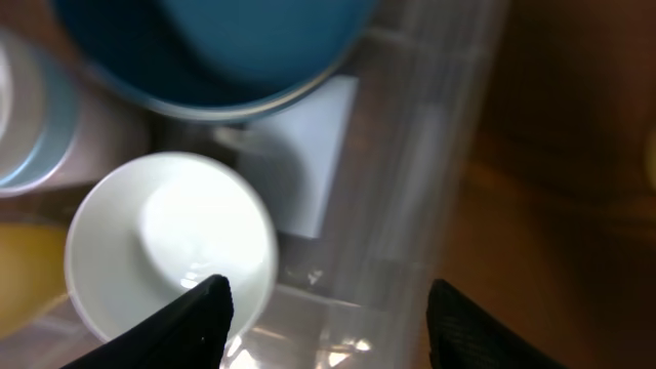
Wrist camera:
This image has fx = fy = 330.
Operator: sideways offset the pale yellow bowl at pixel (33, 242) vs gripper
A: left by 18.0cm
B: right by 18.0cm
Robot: A
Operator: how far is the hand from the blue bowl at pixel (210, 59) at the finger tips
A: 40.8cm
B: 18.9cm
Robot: B
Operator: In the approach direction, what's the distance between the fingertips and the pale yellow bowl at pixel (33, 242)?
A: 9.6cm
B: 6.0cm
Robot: A
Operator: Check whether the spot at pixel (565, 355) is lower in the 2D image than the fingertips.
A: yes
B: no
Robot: A
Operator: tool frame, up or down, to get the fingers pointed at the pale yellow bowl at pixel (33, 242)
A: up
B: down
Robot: B
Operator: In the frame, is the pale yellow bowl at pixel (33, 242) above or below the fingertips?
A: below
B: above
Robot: B
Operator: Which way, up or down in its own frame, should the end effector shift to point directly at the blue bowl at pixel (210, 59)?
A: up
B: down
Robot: A
